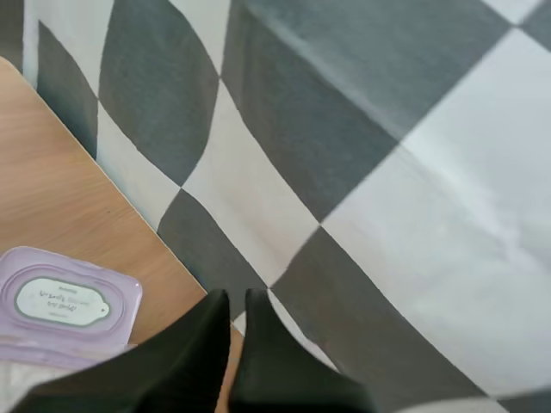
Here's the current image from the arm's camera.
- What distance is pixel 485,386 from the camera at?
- Maybe 21.8 cm.
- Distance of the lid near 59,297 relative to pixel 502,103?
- Somewhere around 33.9 cm.
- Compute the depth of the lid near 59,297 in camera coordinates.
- I'd estimate 27.3 cm.
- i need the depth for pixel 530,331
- The camera is 19.0 cm from pixel 530,331.
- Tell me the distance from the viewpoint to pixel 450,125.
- 18.7 cm.
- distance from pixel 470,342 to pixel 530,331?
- My estimate is 3.4 cm.
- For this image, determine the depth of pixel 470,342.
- That's 21.1 cm.
